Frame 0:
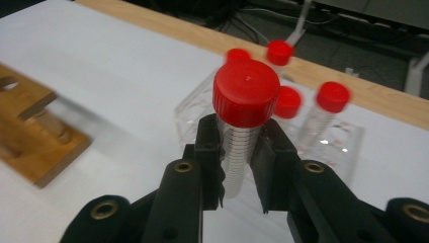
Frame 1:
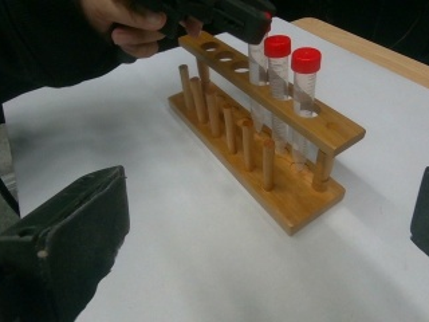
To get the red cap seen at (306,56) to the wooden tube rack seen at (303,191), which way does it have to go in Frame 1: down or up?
down
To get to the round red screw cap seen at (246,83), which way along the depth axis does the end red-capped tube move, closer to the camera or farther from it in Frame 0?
closer
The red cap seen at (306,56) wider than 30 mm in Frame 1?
nope
